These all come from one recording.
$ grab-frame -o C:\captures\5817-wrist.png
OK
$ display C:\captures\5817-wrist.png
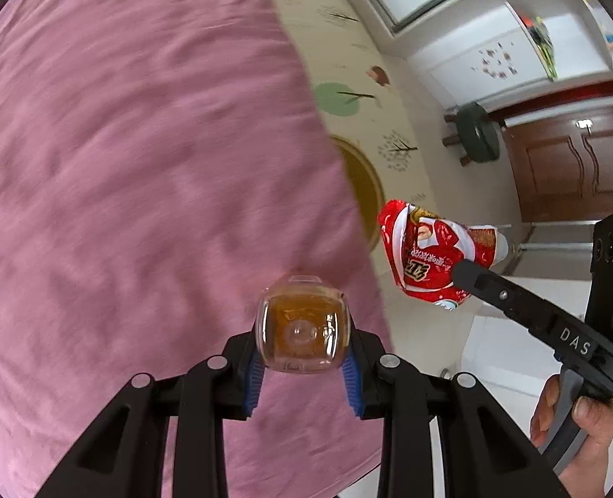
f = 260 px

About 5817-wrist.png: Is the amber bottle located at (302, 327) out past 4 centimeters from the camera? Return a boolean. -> true
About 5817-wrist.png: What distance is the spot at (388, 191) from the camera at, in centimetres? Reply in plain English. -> The spot at (388, 191) appears at a camera distance of 94.4 centimeters.
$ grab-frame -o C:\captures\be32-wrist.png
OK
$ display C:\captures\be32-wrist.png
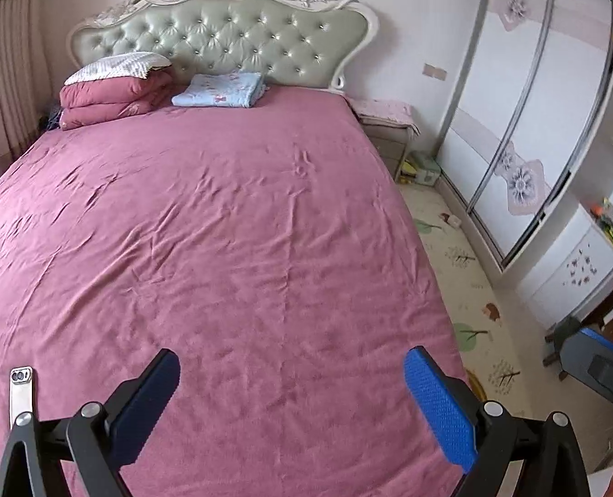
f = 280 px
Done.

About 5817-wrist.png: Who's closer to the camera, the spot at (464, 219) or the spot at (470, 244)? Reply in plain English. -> Depth-wise, of the spot at (464, 219) and the spot at (470, 244), the nearer is the spot at (470, 244).
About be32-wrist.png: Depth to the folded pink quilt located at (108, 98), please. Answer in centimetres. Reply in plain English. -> From the lens, the folded pink quilt located at (108, 98) is about 105.5 centimeters away.
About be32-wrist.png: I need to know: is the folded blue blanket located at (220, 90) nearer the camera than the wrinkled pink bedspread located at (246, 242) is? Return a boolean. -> false
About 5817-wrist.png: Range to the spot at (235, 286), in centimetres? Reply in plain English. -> The spot at (235, 286) lies at roughly 17.7 centimeters from the camera.
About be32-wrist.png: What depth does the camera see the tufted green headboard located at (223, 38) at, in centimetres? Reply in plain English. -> In camera coordinates, the tufted green headboard located at (223, 38) has a depth of 132.4 centimeters.
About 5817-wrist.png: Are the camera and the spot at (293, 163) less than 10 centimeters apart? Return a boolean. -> false
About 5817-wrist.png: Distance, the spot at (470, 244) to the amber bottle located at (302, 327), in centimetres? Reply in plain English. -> The actual distance between the spot at (470, 244) and the amber bottle located at (302, 327) is close to 12.4 centimeters.
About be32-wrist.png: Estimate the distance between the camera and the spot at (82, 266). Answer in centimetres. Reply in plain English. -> The spot at (82, 266) has a depth from the camera of 49.2 centimeters.
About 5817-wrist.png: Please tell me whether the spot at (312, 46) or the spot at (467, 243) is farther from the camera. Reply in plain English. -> From the camera's viewpoint, the farther of the spot at (312, 46) and the spot at (467, 243) is the spot at (312, 46).
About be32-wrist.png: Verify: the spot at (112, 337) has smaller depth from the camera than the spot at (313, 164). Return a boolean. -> true
